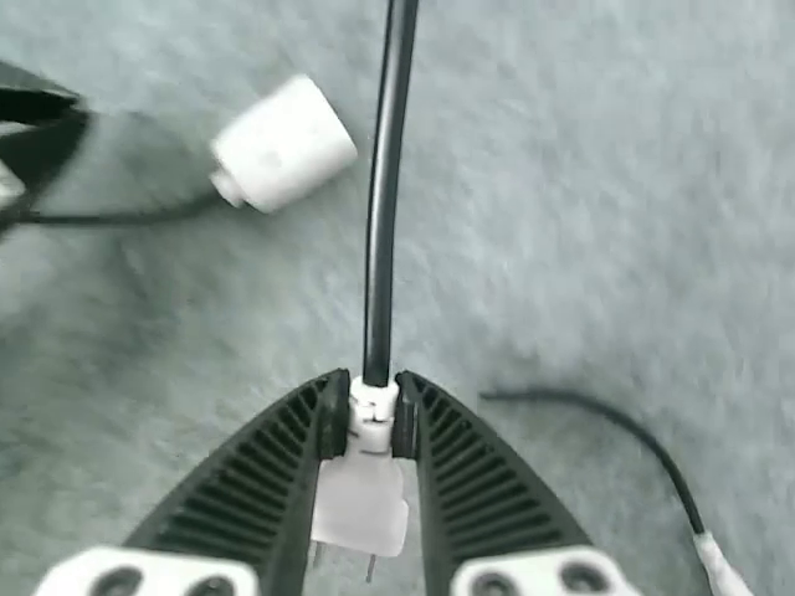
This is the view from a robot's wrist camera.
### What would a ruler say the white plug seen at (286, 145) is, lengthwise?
2.2 inches

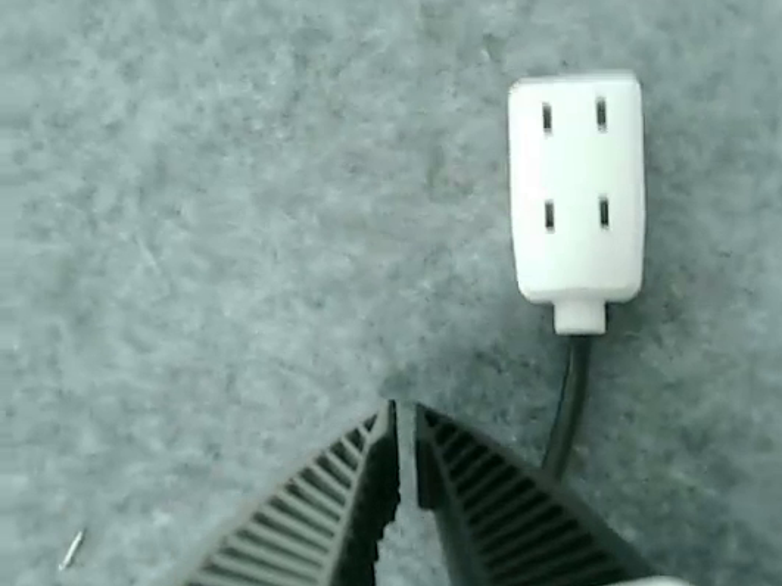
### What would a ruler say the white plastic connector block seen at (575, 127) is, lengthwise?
2.3 inches

